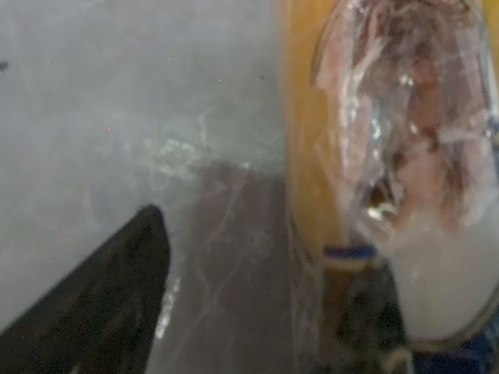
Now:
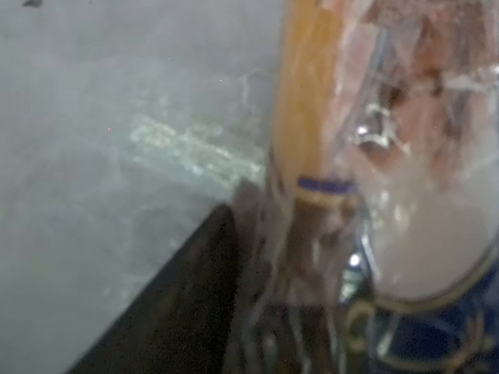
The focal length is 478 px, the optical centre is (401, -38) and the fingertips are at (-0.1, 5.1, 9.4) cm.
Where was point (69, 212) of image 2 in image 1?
[50, 257]
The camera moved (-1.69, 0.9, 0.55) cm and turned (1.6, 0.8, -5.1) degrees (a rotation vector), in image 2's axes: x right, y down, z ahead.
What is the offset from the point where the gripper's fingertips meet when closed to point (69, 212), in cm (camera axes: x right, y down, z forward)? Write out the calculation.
In image 1: (50, 257)
Lens distortion: small
With the camera's turn undone = (50, 257) rotated by (-1.6, -0.8, 5.1) degrees = (7, 245)
Parallax in x = 7 - 69 = -62 px
Pixels from centre = 7 - 401 = -394 px
Depth = (focal length * move right - pixels from centre * move ahead) / parallax = (478 * (-1.69) - (-394) * 0.55) / (-62) = (-807.82 - (-216.7)) / (-62) = -591.12 / (-62) = 9.5 cm
Right of the camera ~ -6.6 cm
Down from the camera ~ 4.7 cm
From the fingertips = (right, down, depth) - fingertips = (-6.6, 4.7, 9.5) - (-0.1, 5.1, 9.4) = (-6.5, -0.4, 0.1) cm
If I closed now, would that point be between the fingertips? no
